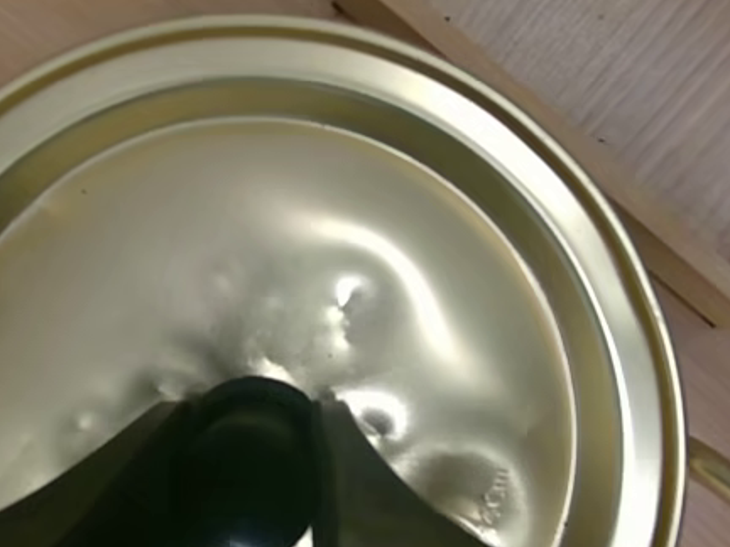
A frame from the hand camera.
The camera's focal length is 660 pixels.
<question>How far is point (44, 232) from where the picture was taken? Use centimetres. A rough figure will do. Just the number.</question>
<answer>13</answer>
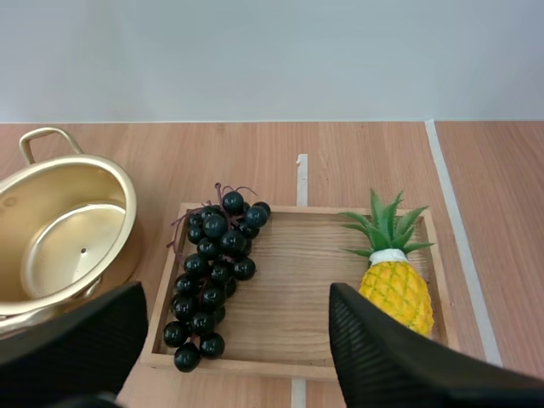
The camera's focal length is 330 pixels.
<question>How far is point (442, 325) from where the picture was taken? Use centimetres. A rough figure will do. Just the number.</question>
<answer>28</answer>
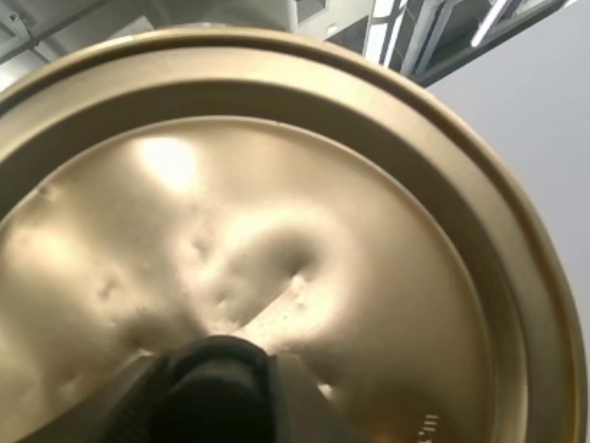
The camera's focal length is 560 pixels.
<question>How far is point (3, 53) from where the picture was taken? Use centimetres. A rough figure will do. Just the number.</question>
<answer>215</answer>
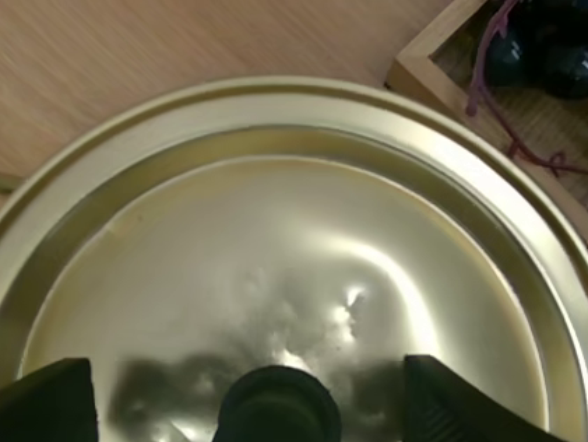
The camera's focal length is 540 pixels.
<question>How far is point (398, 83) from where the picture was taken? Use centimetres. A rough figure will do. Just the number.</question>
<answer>20</answer>
